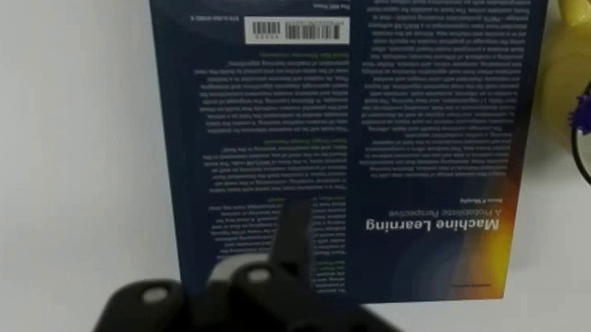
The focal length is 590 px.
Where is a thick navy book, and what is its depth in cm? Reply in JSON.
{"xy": [348, 23], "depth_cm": 30.7}
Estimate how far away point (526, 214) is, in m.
0.415
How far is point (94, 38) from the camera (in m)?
0.338
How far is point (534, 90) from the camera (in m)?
0.363
